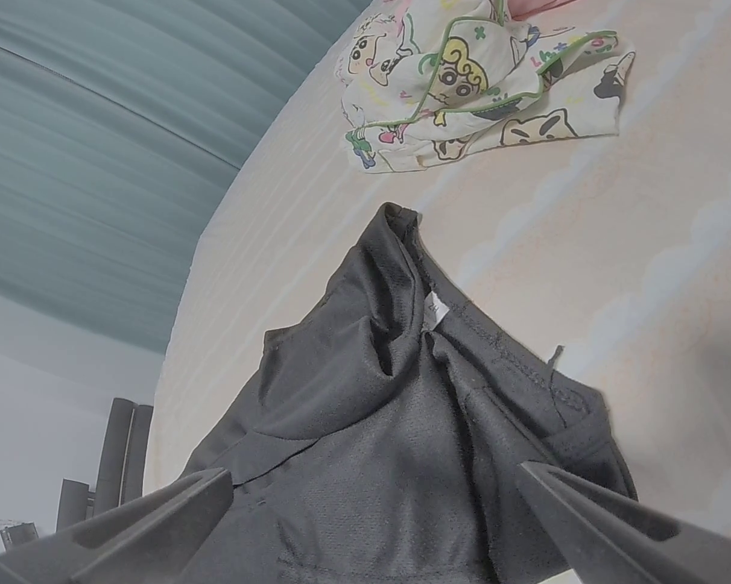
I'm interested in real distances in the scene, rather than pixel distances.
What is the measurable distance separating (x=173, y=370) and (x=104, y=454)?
1.539m

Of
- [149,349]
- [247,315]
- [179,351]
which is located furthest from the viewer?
[149,349]

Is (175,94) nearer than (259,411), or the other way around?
(259,411)

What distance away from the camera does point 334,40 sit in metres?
1.247

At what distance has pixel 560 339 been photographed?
11.7 cm

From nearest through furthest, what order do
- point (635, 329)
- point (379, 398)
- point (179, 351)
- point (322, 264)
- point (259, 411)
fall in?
point (635, 329), point (379, 398), point (259, 411), point (322, 264), point (179, 351)

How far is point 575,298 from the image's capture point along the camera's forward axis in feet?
0.390

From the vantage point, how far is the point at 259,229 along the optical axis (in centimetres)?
53.9

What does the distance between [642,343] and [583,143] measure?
0.113 meters

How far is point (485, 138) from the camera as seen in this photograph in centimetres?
18.8

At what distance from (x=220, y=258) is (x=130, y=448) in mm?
1771

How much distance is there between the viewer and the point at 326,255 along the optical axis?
303mm

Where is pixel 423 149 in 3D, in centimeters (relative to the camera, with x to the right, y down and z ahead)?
(4.3, -10.6, 22.2)

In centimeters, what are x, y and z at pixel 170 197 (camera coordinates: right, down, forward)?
(-108.3, -54.0, 155.6)

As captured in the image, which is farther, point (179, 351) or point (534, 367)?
point (179, 351)

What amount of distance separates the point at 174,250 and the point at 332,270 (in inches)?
75.31

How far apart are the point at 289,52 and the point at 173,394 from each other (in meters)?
1.479

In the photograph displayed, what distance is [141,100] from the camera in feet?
3.872

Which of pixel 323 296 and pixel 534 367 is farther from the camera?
pixel 323 296

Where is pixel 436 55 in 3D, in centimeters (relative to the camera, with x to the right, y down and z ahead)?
(4.2, -14.2, 16.1)

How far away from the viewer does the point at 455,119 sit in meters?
0.184

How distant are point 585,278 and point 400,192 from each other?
0.549ft

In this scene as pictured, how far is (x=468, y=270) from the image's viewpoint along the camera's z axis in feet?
0.559
